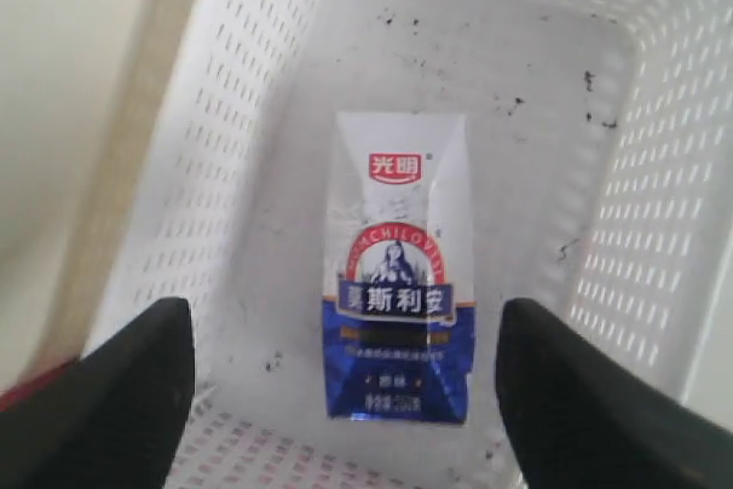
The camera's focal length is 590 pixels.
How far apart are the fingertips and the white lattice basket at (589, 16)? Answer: about 17.1 cm
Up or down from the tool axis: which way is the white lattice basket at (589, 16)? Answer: up
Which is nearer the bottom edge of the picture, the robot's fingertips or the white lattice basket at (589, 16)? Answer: the robot's fingertips
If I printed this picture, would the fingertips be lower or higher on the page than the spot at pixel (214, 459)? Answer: higher
